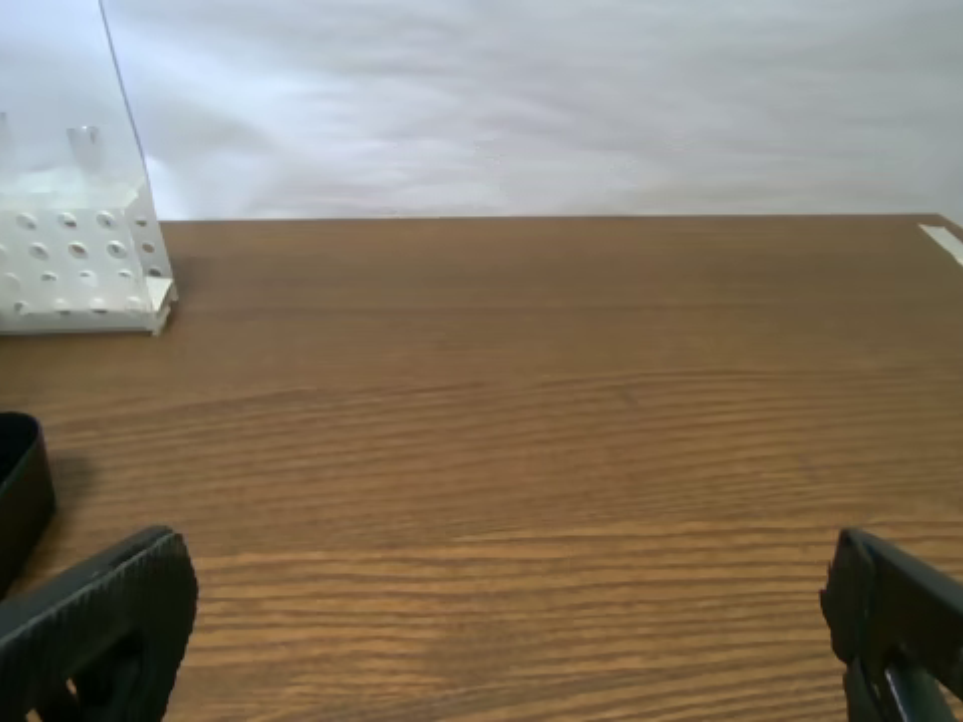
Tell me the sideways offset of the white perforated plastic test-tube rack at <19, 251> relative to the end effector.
31.7 centimetres left
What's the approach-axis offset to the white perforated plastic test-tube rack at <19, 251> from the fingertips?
approximately 28.1 centimetres
